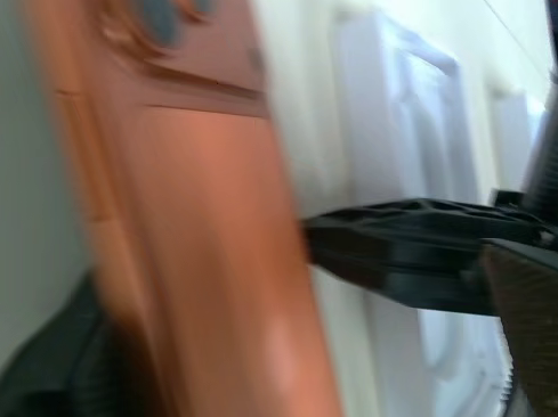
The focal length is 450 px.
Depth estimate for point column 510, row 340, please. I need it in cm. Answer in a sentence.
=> Looking through the camera, point column 510, row 340 is about 8.6 cm away.
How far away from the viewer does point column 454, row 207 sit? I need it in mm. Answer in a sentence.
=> Relative to the camera, point column 454, row 207 sits at a depth of 138 mm.
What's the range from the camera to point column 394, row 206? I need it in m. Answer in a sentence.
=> Point column 394, row 206 appears at a camera distance of 0.138 m.
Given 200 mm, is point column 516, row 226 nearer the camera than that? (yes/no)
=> Yes.
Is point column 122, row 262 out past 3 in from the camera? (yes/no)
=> No.
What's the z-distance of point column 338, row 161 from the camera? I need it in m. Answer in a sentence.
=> Point column 338, row 161 has a depth from the camera of 0.171 m.
